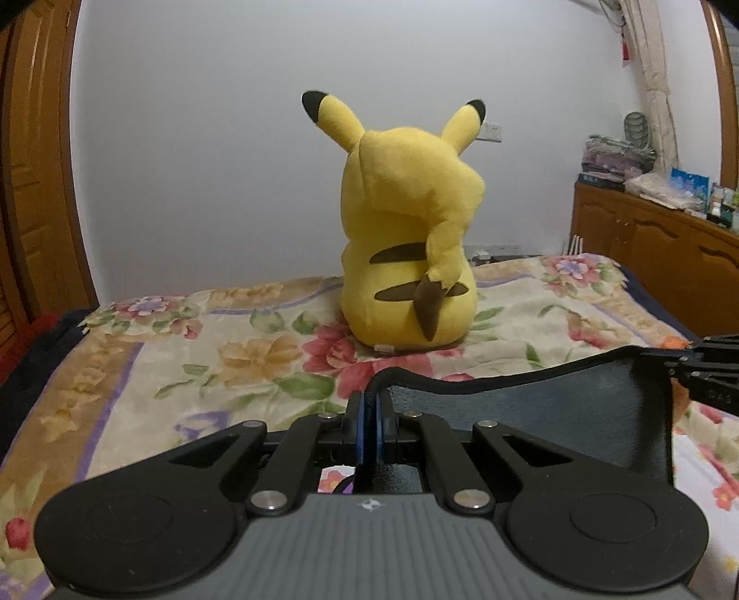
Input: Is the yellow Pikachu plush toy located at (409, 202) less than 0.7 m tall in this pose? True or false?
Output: true
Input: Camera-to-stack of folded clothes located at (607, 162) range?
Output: 1.288 m
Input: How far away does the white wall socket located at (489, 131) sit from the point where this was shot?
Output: 1.360 m
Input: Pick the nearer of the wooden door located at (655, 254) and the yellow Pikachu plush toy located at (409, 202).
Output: the yellow Pikachu plush toy
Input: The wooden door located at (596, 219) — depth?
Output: 1.432 m
